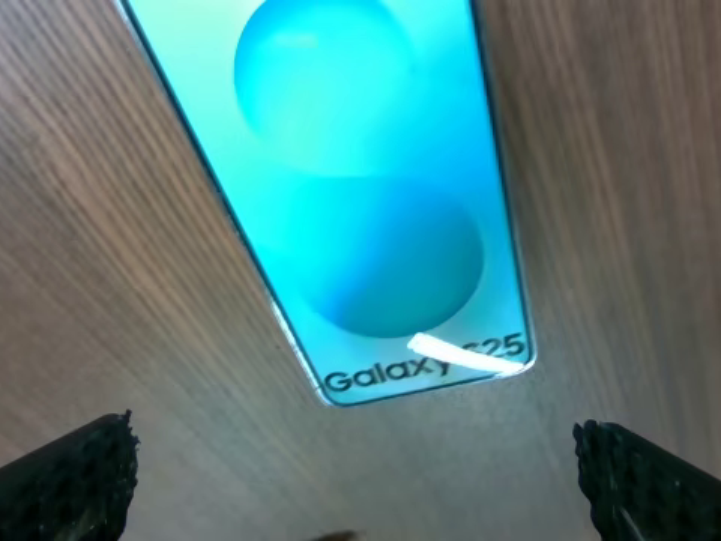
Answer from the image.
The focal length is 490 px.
Q1. How much greater is the camera distance to the point at <60, 311> than to the point at <693, 184>? Report lengths in centimeters. Leave out the unit.
A1. 2.3

Q2. For this image, is the camera closer to the point at <532, 423> or not, when compared with the point at <322, 140>? (Y/N)
A2. N

Q3. What's the distance from my viewpoint to the point at <592, 377>? Report lengths in centimeters. Leave out the unit.
A3. 16.8

Q4. Which of the point at <451, 365> or the point at <362, 56> is the shorter distance from the camera?
A4. point at <362, 56>

